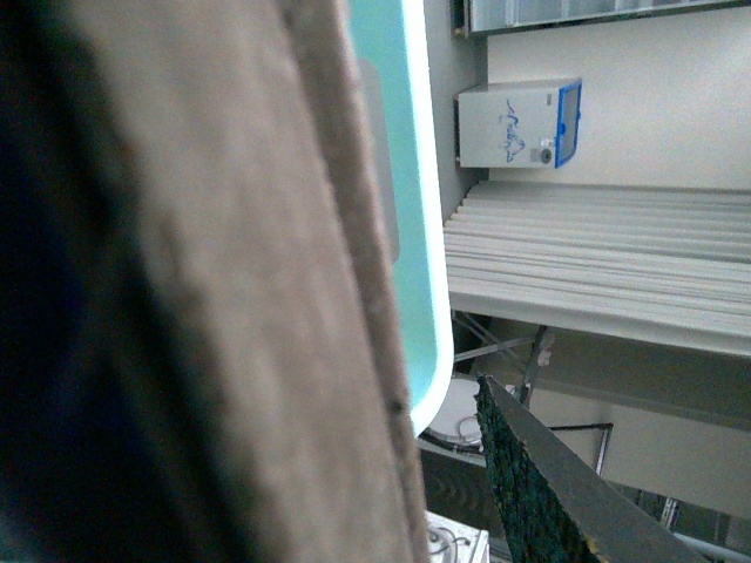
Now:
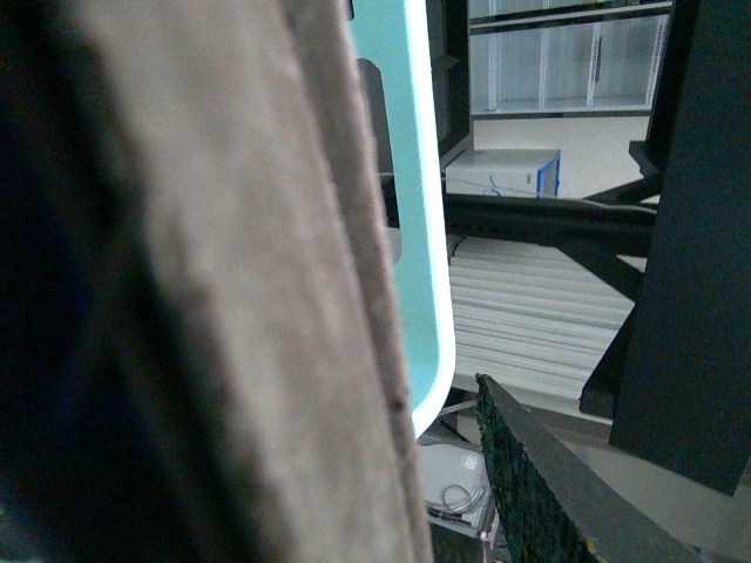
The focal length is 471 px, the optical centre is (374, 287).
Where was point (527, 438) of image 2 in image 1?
on the gripper
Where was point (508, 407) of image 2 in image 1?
on the gripper
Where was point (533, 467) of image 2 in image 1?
on the gripper
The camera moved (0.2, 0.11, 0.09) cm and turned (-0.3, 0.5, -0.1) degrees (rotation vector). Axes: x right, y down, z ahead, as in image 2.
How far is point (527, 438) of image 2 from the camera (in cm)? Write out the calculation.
Match in image 1: it moves with the camera, so can't triangulate
Depth by eye ~ 7.9 cm
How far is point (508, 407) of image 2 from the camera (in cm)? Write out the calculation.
Match in image 1: it moves with the camera, so can't triangulate
Depth by eye ~ 8.7 cm
